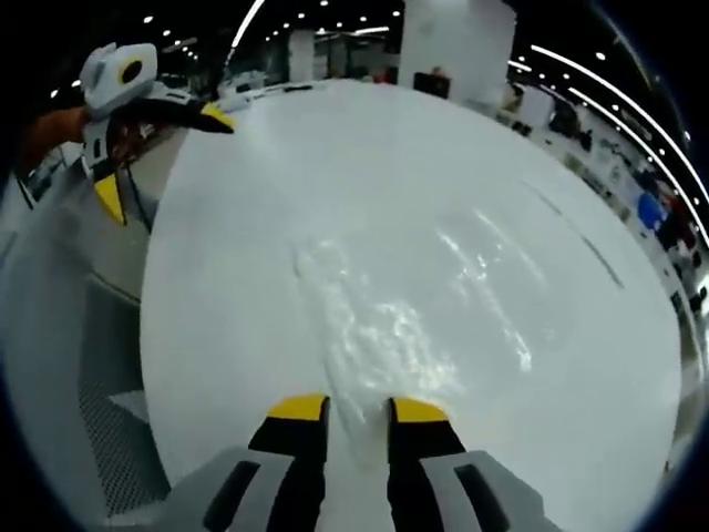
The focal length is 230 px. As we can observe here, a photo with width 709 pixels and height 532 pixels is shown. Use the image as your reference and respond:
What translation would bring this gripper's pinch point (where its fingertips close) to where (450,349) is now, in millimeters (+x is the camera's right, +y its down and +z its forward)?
(49, -10, 8)

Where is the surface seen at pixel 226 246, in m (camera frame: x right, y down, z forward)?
(-0.128, -0.032, 0.206)

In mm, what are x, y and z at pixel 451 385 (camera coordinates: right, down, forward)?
(57, 64, 121)

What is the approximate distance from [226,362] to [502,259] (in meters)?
0.234

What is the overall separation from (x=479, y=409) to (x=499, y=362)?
0.035 m

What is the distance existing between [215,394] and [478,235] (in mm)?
251

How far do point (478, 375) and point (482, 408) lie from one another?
2.2cm

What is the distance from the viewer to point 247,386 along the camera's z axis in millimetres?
125

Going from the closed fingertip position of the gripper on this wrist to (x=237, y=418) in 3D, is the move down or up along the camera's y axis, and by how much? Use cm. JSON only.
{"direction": "down", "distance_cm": 3.1}

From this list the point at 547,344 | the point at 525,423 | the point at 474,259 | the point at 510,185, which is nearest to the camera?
the point at 525,423

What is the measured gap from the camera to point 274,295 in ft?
0.551

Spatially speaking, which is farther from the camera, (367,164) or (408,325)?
(367,164)

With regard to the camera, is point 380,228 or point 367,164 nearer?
point 380,228

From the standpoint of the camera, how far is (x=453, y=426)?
10.6 centimetres

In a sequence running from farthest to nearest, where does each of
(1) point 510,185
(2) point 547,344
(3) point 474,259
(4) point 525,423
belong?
(1) point 510,185 > (3) point 474,259 > (2) point 547,344 > (4) point 525,423

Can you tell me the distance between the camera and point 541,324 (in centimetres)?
13.8

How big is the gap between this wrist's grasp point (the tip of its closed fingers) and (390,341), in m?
0.024

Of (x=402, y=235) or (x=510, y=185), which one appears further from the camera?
(x=510, y=185)

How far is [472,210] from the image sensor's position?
22.3 centimetres

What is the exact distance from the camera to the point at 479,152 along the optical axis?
33.6cm

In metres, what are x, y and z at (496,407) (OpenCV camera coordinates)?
(0.086, 0.079, 0.108)

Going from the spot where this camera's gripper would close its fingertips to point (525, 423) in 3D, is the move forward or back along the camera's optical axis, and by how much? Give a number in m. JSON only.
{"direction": "back", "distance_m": 0.031}

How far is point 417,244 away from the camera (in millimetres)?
193

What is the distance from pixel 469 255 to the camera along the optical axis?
18.3 cm

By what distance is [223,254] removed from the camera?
199mm

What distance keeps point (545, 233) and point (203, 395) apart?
0.357m

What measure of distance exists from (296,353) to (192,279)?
0.132 m
